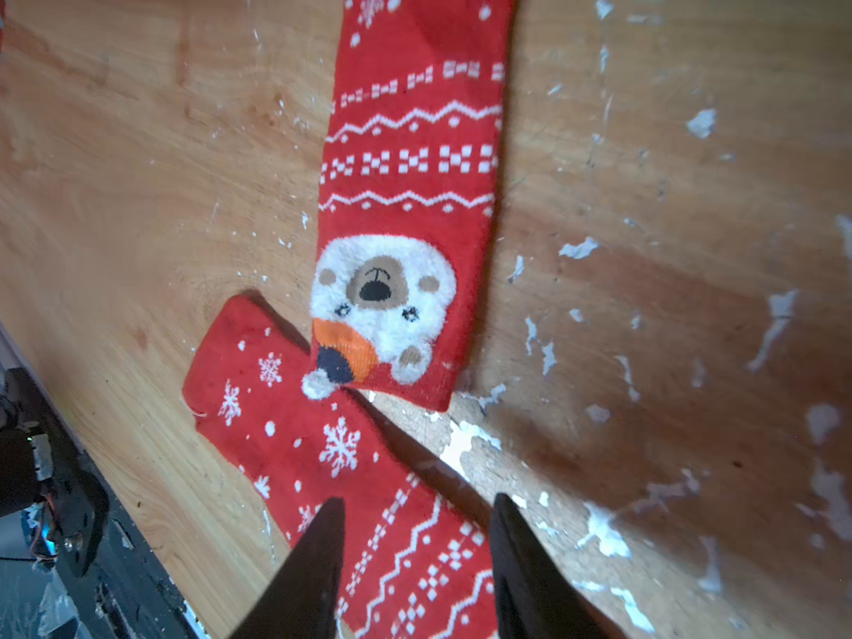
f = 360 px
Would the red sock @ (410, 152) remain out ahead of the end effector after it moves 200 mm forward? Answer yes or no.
No.

